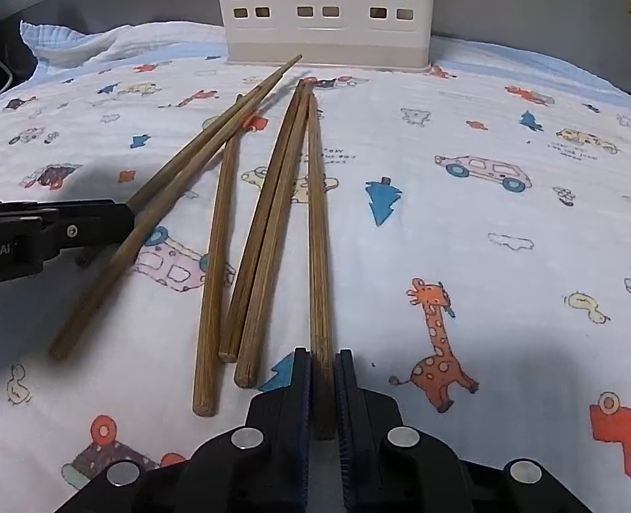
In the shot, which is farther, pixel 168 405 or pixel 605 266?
pixel 605 266

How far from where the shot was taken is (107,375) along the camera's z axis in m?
0.128

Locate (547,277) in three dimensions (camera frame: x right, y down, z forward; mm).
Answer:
(100, 9, 151)

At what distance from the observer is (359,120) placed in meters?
0.246

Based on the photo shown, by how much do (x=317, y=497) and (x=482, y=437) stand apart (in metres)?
0.054

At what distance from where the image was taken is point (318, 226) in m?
0.171

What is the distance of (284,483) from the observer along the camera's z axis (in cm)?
7.0

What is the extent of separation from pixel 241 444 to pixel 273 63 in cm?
33.8

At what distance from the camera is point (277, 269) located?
15.9cm

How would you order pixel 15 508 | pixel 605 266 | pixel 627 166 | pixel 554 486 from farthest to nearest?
pixel 627 166, pixel 605 266, pixel 15 508, pixel 554 486

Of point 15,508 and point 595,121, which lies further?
point 595,121

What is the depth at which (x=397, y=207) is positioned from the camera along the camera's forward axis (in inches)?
7.24

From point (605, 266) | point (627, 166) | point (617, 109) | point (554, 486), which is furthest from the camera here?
point (617, 109)

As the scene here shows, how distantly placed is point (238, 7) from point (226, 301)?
287 millimetres

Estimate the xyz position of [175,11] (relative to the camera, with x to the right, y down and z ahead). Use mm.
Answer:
(-168, -295, 393)

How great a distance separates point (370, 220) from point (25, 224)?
0.455 feet

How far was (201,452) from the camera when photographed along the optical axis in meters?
0.073

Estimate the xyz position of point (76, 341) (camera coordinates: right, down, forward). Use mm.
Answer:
(-96, 34, 138)

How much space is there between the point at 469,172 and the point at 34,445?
240 millimetres

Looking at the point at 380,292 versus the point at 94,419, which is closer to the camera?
the point at 94,419

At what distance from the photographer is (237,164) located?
216 mm

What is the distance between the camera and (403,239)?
169 millimetres

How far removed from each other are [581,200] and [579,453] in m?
0.144
